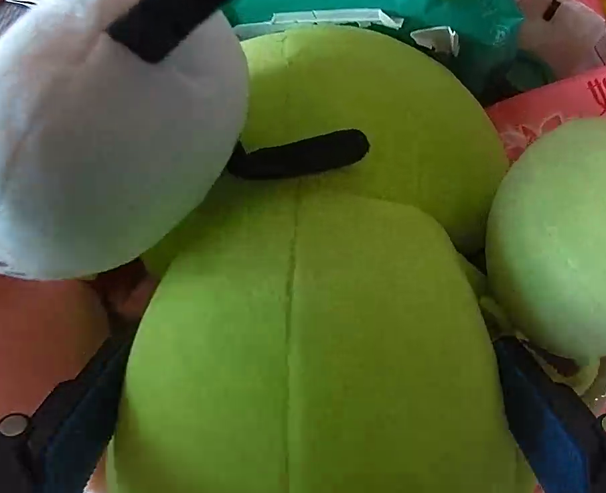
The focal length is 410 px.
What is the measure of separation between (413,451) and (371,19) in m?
0.127

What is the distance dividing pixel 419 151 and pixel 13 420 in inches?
4.44

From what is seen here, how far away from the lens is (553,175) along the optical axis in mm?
79

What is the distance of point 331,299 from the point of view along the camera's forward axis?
0.075 m

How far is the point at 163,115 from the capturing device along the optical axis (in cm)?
6.2

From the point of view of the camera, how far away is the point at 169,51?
0.057 metres

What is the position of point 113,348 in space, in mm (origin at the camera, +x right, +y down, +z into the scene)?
(-48, 27, 96)

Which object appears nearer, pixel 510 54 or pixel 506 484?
pixel 506 484

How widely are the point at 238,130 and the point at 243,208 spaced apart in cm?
1.9

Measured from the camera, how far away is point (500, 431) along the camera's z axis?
3.07 inches

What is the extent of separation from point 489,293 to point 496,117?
103 millimetres

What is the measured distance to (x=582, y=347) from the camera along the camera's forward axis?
7.7cm

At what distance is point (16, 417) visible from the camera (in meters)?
0.067

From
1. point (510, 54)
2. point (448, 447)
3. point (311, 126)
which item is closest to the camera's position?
point (448, 447)

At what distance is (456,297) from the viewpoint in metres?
0.084

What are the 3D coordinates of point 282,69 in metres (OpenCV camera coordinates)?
(-0.005, -0.045, 0.099)

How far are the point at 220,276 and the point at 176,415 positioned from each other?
0.097 feet

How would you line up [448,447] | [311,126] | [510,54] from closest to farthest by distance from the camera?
[448,447], [311,126], [510,54]

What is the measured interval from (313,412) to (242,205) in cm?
4.7

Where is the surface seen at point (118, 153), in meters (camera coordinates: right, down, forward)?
(-0.030, -0.015, 0.060)

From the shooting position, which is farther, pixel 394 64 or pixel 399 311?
pixel 394 64

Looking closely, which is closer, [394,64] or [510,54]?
[394,64]

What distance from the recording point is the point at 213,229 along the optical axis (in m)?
0.090
